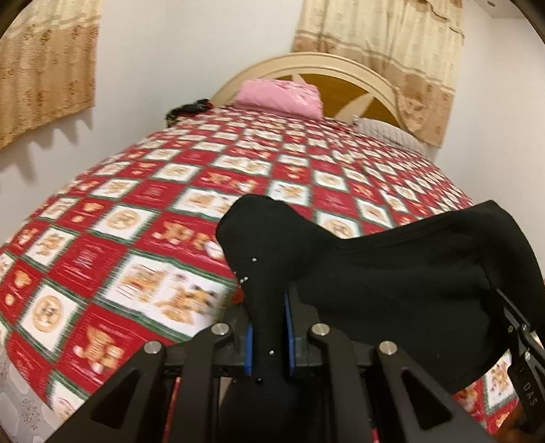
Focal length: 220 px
<question>how much deeper in the frame is the spot at (291,45) than the spot at (268,278)</question>
<answer>1.23 m</answer>
<question>how much deeper in the frame is the spot at (443,148) than the spot at (262,407)</question>
<answer>1.43 m</answer>
<question>how much deeper in the frame is the spot at (126,145) than the spot at (173,315)</question>
<answer>1.15 m</answer>
<question>The spot at (405,141) is how far from the camera?</question>
<answer>1.29 m</answer>
